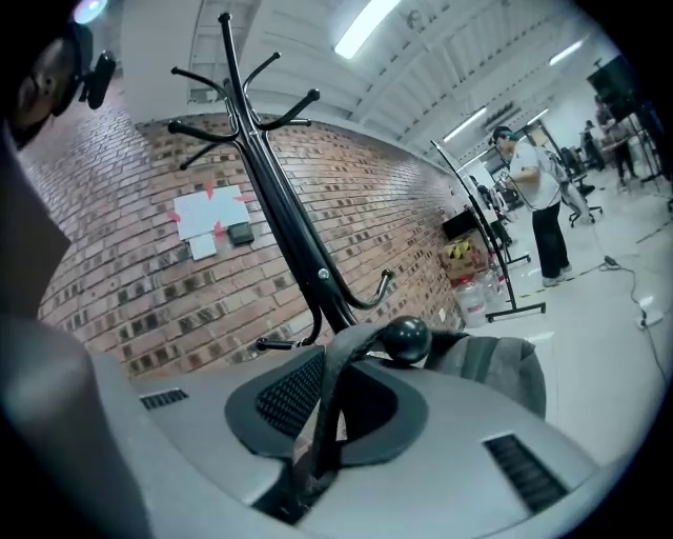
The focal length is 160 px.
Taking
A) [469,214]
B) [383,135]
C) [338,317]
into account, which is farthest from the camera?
[383,135]

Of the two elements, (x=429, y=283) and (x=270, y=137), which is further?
(x=429, y=283)

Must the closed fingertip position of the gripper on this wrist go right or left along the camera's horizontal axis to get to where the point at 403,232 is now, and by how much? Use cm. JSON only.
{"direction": "right", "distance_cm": 54.4}

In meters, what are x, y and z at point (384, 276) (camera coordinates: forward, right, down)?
(0.271, 0.087, 0.014)

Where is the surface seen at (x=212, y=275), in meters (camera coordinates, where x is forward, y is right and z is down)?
(0.483, -0.430, 0.025)

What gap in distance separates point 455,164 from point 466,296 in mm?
1250

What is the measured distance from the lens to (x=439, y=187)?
2.400m

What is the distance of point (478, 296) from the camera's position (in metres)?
1.130

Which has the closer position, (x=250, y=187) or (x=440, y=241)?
(x=250, y=187)

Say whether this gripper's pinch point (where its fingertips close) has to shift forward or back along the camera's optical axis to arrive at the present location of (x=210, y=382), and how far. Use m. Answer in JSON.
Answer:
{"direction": "back", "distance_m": 0.056}

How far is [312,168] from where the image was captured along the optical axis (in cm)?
90.1

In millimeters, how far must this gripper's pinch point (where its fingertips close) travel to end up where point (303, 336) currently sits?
529

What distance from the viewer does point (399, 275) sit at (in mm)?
977

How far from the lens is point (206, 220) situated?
1.694ft

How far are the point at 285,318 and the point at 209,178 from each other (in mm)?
716

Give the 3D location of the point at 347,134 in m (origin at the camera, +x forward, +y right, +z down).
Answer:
(1.339, 0.132, -1.367)

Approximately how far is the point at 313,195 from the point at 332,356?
0.876 m

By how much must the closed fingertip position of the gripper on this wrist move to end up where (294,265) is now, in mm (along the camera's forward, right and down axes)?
(87, -42, -56)

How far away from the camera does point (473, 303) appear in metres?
1.157

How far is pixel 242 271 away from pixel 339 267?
42.4 cm

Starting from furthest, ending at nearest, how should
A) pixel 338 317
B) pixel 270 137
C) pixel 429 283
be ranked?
pixel 429 283
pixel 270 137
pixel 338 317

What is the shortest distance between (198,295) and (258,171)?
0.489m

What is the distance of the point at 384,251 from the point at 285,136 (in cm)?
104.0

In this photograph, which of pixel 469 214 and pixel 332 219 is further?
pixel 469 214

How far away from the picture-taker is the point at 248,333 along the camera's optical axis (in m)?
0.489

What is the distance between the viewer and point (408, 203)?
1418 mm

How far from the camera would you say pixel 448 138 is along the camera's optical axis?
7.761ft
